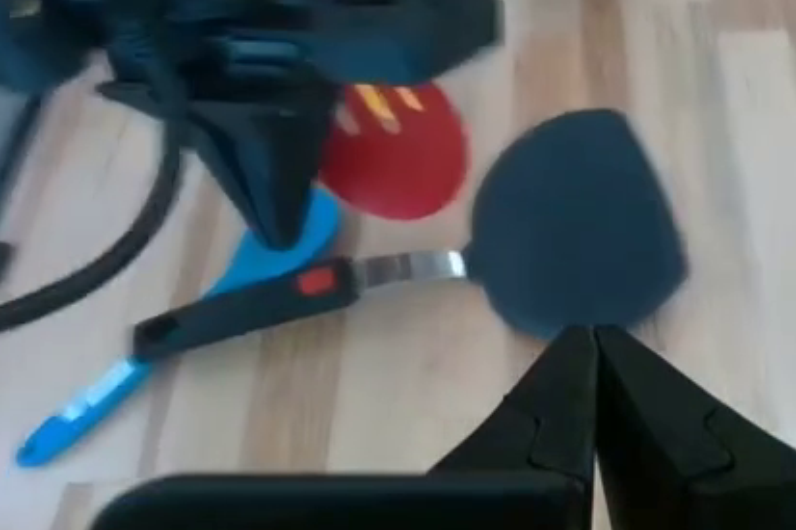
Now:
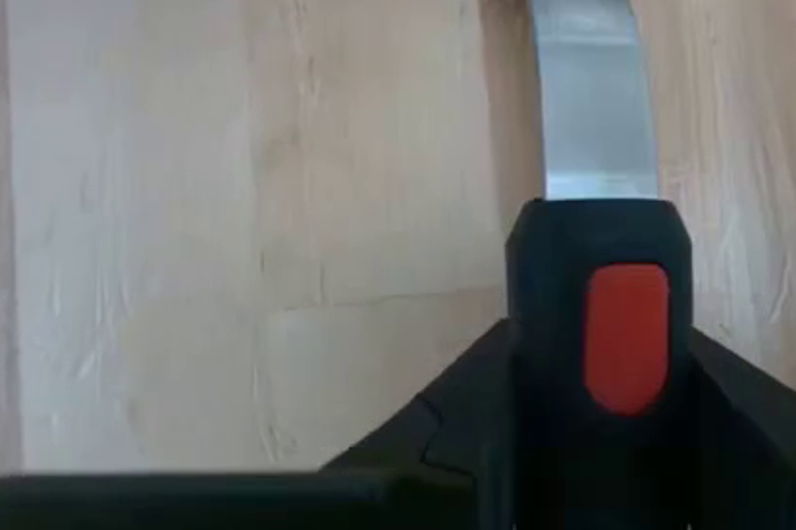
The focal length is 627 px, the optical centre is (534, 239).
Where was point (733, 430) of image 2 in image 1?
on the gripper
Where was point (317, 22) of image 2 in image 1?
[471, 330]
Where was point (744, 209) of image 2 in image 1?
hidden
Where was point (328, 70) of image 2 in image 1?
[472, 346]
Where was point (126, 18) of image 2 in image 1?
[411, 323]
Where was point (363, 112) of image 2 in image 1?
[481, 361]
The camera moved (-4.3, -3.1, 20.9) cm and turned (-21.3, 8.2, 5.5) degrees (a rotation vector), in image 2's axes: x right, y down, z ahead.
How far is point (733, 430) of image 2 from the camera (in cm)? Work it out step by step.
Match in image 1: it moves with the camera, so can't triangulate
Depth by eye ~ 7.0 cm
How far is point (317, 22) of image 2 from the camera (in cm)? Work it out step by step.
Match in image 1: (471, 330)
Lens distortion: small
With the camera's turn undone = (471, 330) rotated by (21.3, -8.2, -5.5) degrees = (374, 104)
Shift in y = 104 - 22 = 82 px
Pixels from centre = 104 - 239 = -135 px
Depth = (focal length * move down - pixels from centre * move ahead) / shift = (627 * (-3.1) - (-135) * 20.9) / 82 = (-1943.7 - (-2821.5)) / 82 = 877.8 / 82 = 10.7 cm
